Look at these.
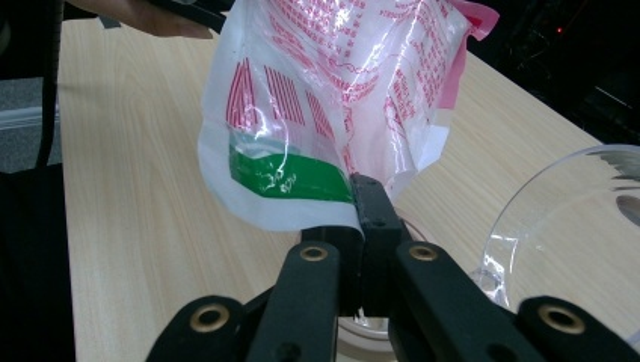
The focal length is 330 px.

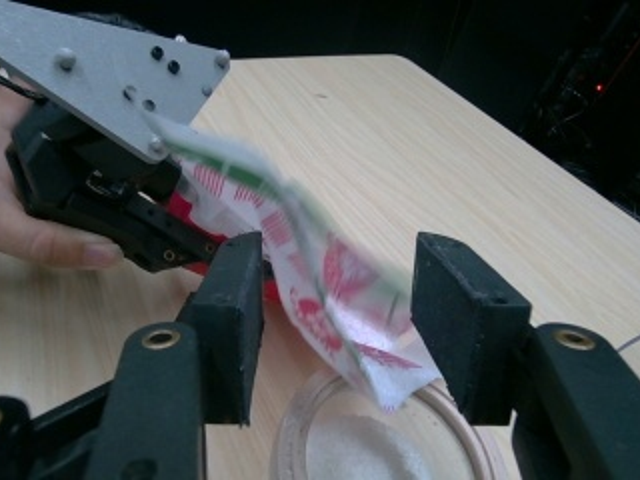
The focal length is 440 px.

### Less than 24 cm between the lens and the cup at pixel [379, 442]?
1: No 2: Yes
2

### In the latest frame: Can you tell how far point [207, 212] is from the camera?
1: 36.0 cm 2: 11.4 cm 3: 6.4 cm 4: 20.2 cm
4

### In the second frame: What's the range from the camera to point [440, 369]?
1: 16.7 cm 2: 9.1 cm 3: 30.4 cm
2

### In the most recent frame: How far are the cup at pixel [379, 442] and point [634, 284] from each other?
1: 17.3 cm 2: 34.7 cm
2

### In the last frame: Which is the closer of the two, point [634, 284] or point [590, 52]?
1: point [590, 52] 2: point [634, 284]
2

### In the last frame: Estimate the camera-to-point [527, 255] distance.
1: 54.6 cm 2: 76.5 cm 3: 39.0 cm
3

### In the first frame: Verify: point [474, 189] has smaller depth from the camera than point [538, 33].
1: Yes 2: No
1

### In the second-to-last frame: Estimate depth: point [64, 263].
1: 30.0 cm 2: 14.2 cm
1

